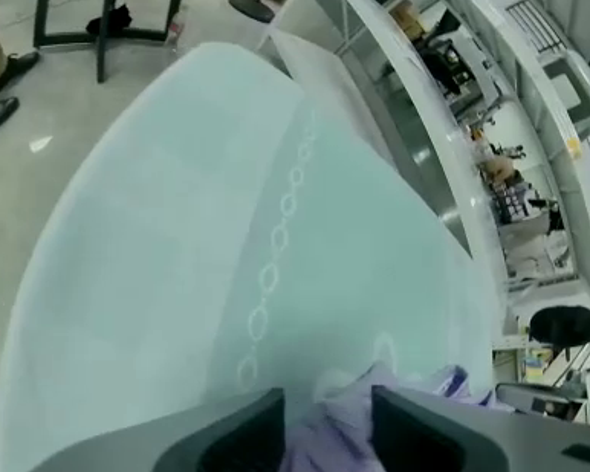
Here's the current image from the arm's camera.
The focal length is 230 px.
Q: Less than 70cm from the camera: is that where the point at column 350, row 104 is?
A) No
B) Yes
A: A)
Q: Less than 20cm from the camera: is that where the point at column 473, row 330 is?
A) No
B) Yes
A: A)
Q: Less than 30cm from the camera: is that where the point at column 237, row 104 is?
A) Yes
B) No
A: A)
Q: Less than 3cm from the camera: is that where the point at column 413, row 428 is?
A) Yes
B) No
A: B)
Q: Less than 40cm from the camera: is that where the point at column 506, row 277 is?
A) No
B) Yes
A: A)
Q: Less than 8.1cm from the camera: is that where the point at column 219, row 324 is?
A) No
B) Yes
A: A)
